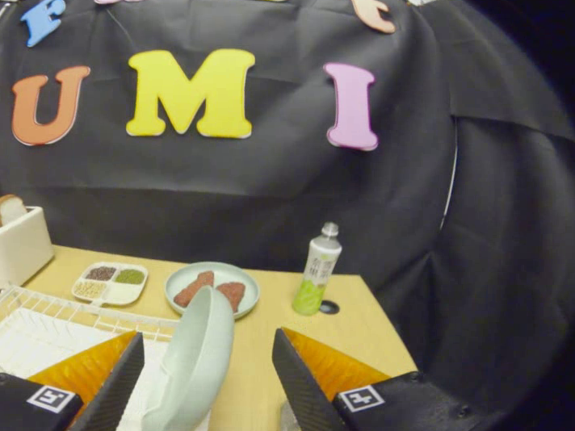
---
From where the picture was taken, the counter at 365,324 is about 52.3 centimeters away.
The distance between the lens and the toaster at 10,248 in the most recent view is 30.5 centimeters.
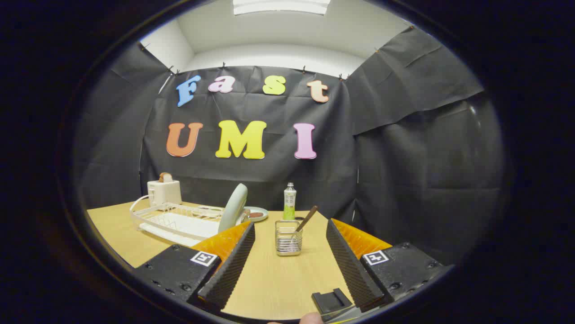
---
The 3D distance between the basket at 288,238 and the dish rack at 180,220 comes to 45.8 centimeters.
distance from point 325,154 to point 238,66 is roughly 128.9 centimeters
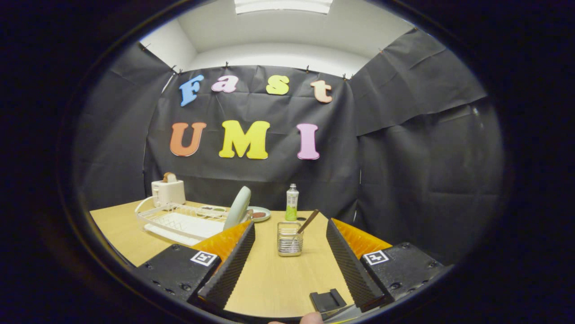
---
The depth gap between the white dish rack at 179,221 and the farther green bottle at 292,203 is 27.7 centimeters.
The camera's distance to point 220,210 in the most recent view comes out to 72.2 centimeters.
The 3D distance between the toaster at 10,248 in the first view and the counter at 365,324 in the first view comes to 82.0 centimeters.
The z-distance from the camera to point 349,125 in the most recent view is 110.8 centimeters.
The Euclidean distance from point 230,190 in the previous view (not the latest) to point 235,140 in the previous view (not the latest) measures 41.3 centimeters.
